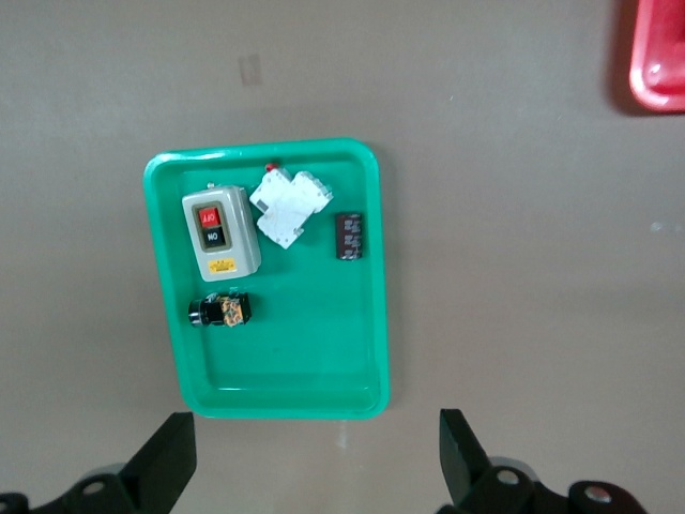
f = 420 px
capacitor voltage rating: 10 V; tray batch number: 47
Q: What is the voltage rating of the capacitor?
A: 10 V
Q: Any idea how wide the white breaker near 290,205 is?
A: 80 mm
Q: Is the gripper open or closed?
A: The gripper is open.
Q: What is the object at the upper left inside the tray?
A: It is a grey switch box with a red button and a black button.
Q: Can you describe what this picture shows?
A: Seen from above, a tray holding a few small electrical parts sits on a plain greyish-brown surface, with two black gripper fingers at the bottom and part of a red container in the top right corner.
